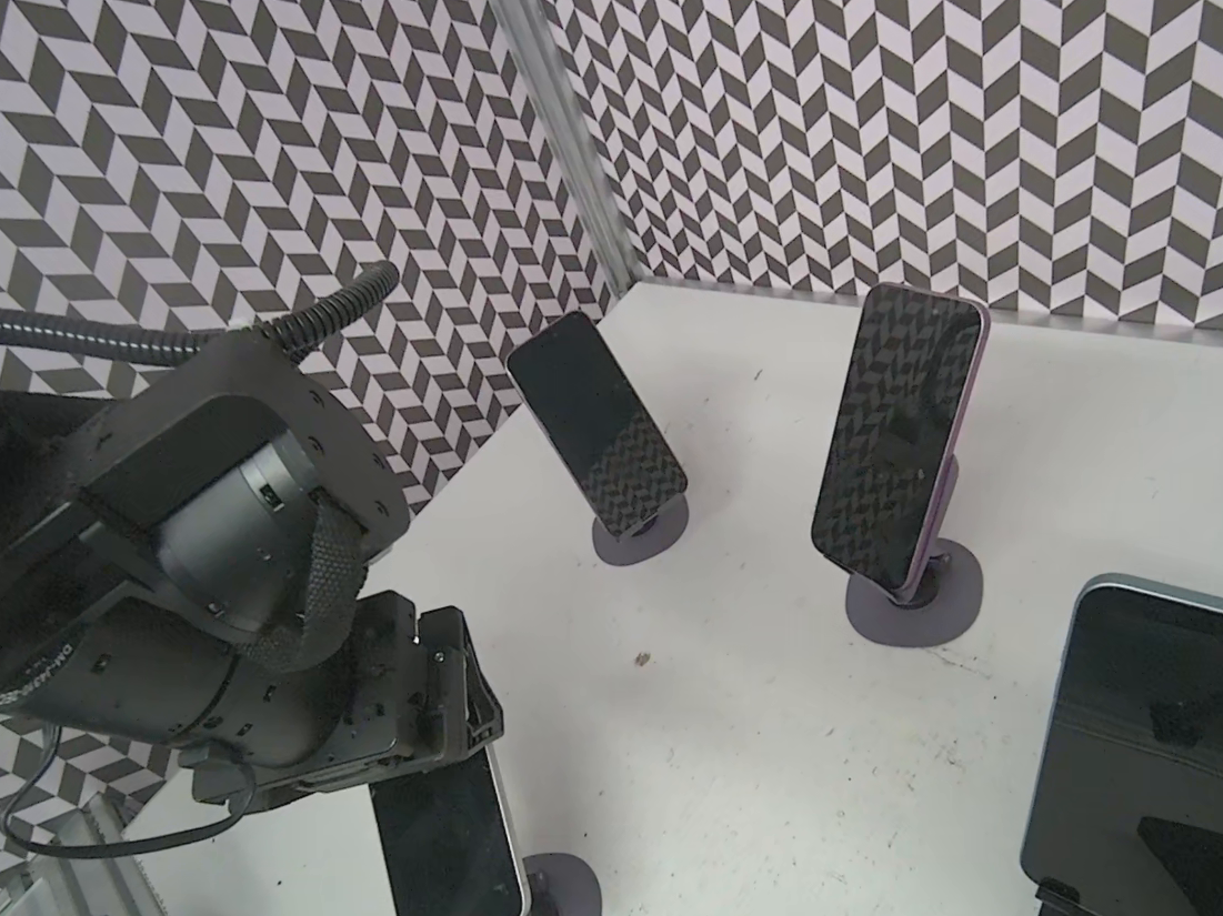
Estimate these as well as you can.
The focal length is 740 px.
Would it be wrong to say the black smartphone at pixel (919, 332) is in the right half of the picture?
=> no
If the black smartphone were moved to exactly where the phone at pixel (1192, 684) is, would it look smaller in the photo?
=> no
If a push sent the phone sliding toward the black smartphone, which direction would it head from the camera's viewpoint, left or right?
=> left
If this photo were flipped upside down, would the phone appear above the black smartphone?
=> yes
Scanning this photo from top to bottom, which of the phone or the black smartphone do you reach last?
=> the phone
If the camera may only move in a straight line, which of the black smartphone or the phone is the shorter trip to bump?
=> the phone
